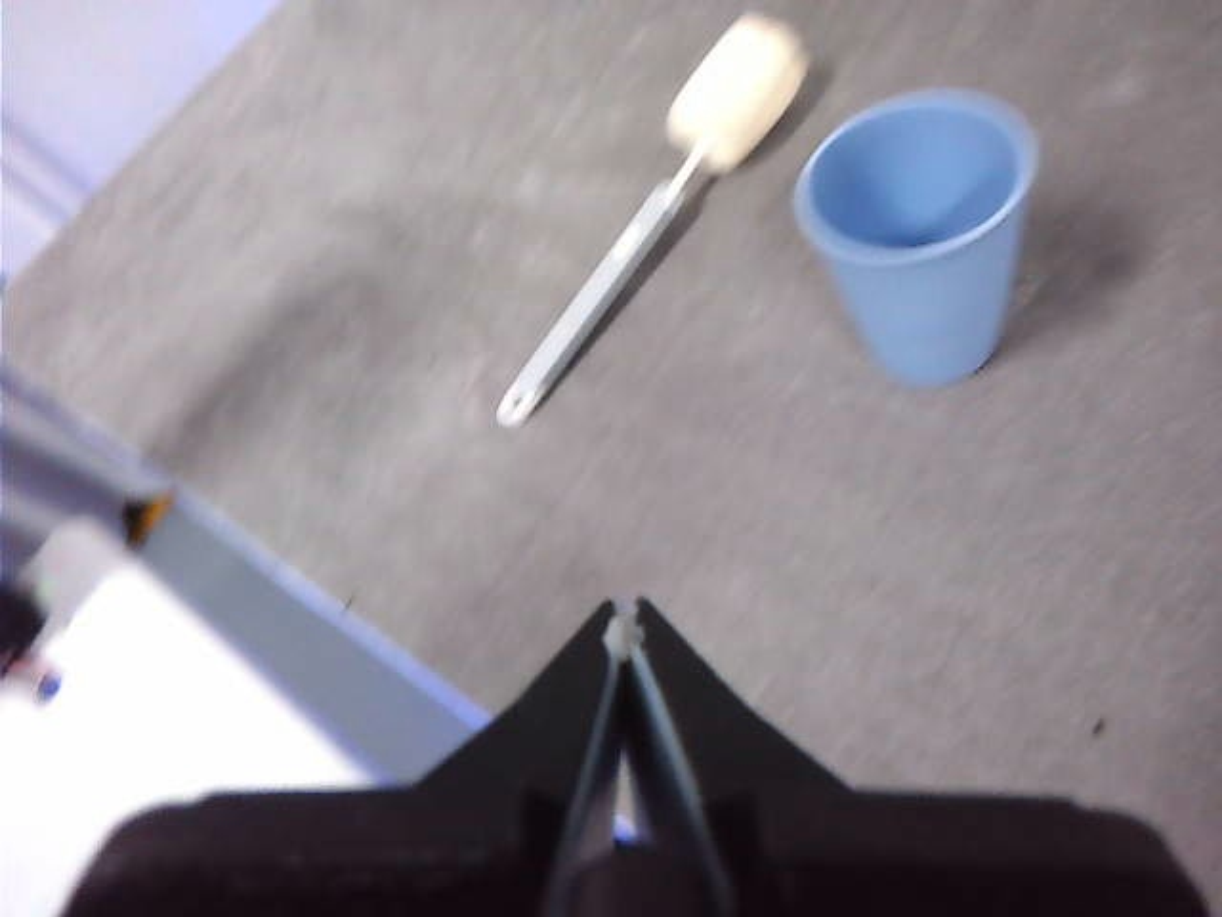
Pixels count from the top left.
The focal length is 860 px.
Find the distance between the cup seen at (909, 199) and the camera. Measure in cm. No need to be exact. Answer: around 37 cm
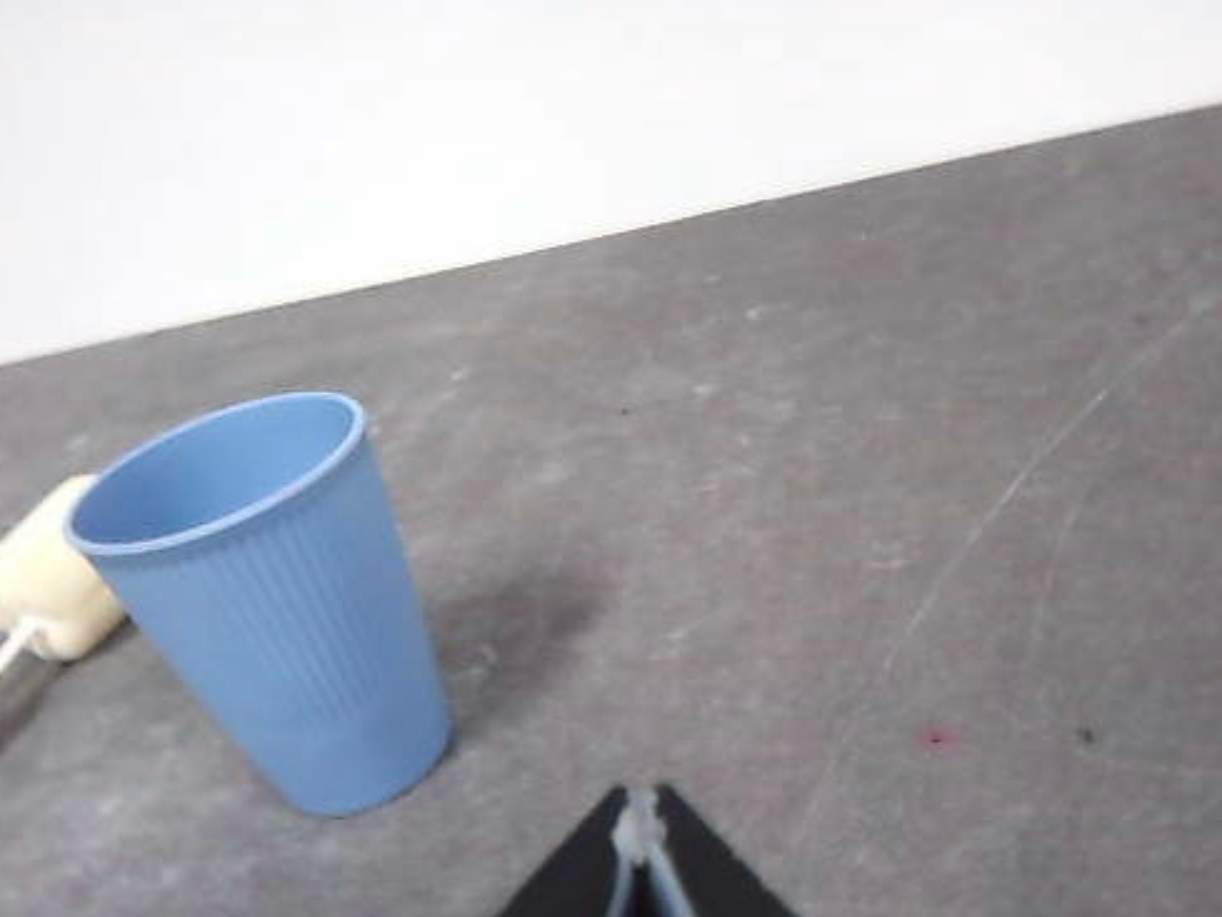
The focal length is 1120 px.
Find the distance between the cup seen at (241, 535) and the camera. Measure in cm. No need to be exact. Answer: around 27 cm
